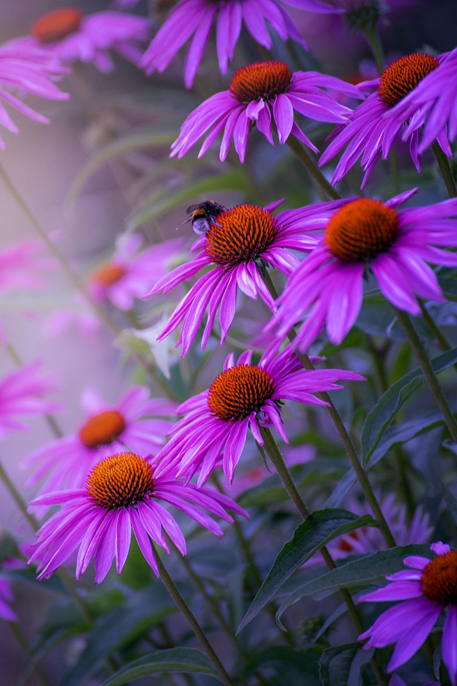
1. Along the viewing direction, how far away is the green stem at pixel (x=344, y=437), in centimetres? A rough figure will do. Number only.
48
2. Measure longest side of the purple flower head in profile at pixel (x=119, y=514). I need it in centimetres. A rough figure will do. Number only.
9
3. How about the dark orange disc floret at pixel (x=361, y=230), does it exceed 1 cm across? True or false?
true
